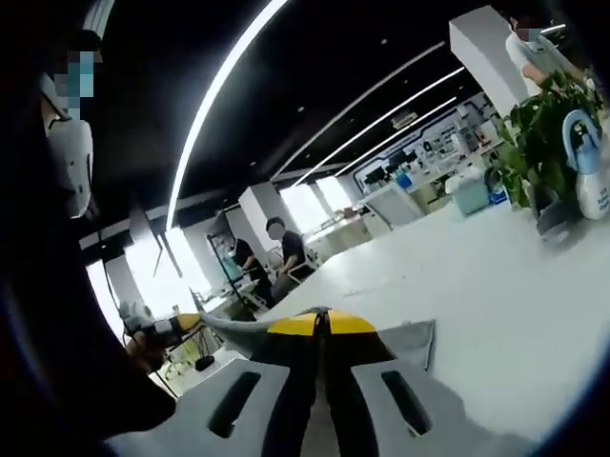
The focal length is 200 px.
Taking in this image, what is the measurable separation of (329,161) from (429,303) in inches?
207.62

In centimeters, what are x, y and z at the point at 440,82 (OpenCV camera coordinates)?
(317.5, -354.9, 345.5)

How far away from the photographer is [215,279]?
4.251 meters

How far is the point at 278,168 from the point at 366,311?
4806mm

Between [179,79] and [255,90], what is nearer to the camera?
[179,79]

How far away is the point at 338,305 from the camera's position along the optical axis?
1.996 ft

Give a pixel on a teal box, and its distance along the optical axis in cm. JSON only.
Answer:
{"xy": [472, 195], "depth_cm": 58.4}

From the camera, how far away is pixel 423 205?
354.9 cm

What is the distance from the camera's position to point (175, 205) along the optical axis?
320.5 cm

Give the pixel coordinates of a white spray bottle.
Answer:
(586, 167)

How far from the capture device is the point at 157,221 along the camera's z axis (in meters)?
3.524

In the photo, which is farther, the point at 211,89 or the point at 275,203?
the point at 275,203

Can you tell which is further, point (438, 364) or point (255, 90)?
point (255, 90)

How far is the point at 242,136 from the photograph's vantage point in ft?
9.857

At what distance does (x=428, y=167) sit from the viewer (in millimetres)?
2865

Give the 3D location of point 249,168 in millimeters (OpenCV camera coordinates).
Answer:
(-1459, -1170, 4132)

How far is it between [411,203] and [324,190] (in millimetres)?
4161

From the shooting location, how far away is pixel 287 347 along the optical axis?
0.071 metres

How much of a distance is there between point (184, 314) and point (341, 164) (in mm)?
5514

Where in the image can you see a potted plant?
(543, 133)
